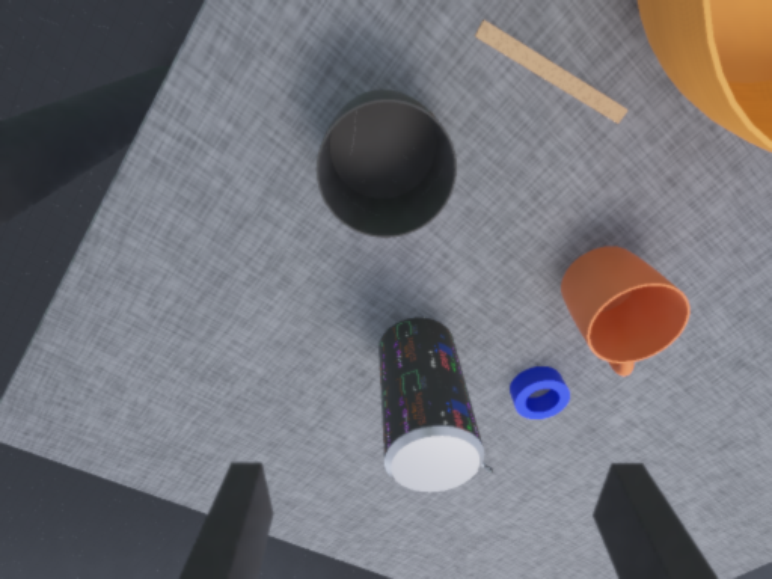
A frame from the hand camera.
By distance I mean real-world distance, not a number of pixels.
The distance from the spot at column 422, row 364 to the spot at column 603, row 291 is 14 cm.
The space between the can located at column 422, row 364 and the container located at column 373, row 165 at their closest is 10 cm.
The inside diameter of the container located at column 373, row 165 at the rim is 8 cm.
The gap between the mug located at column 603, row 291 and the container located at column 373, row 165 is 13 cm.
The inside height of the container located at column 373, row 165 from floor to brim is 5 cm.
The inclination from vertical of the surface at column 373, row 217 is 4 degrees.
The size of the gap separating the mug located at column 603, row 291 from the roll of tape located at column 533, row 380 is 4 cm.
